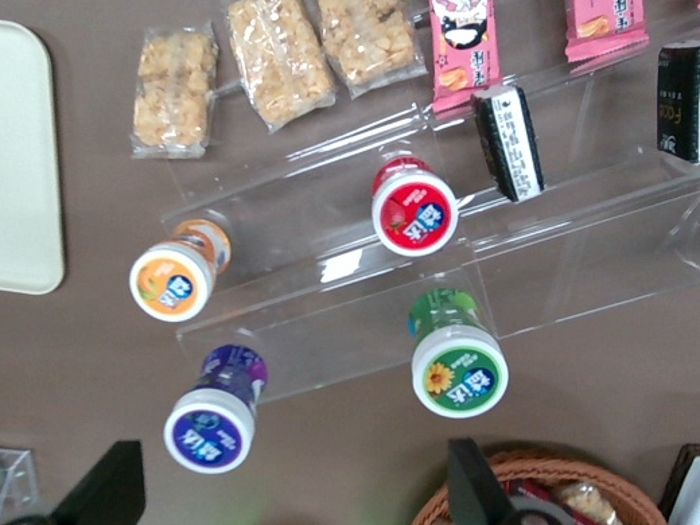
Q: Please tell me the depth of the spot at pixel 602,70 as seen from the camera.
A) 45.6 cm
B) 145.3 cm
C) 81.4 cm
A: A)
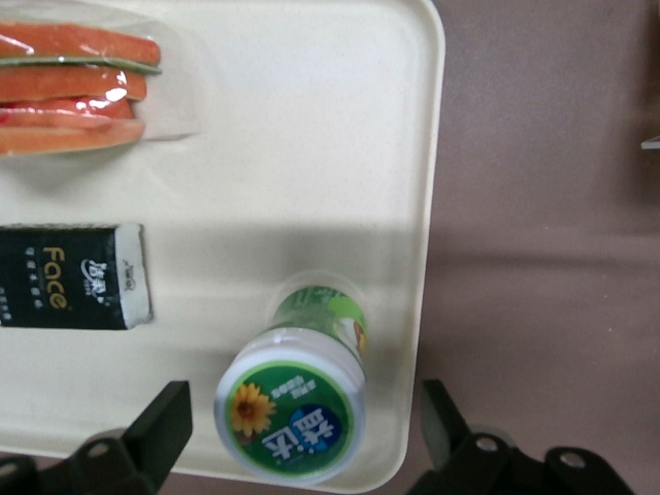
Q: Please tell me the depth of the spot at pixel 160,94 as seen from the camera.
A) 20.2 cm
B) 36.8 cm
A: A)
